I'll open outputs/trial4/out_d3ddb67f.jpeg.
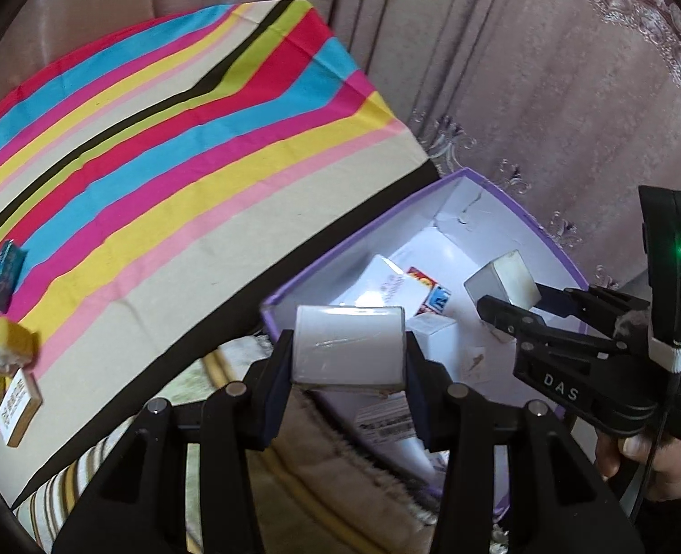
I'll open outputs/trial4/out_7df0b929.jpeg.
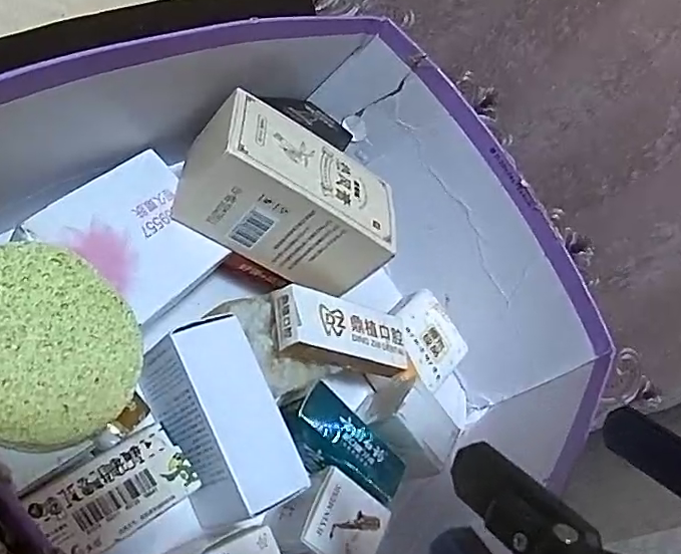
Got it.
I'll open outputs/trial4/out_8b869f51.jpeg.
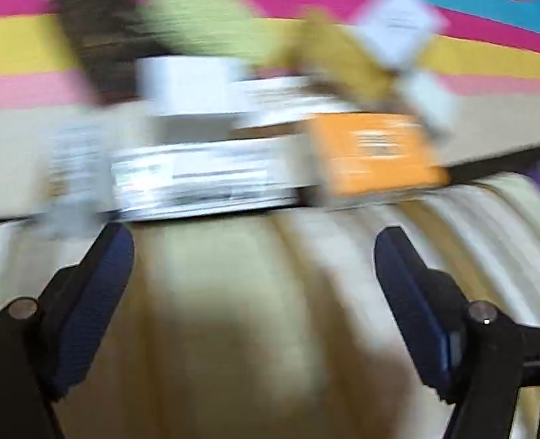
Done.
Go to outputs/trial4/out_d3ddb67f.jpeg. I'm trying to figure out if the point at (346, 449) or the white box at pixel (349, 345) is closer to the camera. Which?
In the comparison between the point at (346, 449) and the white box at pixel (349, 345), the closer to the camera is the white box at pixel (349, 345).
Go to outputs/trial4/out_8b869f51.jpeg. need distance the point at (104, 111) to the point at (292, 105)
The point at (104, 111) and the point at (292, 105) sit about 4.1 in from each other.
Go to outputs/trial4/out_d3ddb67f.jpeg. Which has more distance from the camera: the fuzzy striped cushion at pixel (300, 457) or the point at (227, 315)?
Checking the point at (227, 315) against the fuzzy striped cushion at pixel (300, 457), the farther from the camera turns out to be the point at (227, 315).
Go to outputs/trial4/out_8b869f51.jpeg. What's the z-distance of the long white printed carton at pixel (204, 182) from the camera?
The distance between the lens and the long white printed carton at pixel (204, 182) is 7.0 in.
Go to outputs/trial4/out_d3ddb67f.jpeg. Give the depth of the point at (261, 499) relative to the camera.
The point at (261, 499) is at a depth of 3.6 in.
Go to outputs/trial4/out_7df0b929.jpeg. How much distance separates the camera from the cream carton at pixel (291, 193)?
The z-distance from the camera to the cream carton at pixel (291, 193) is 10.5 in.
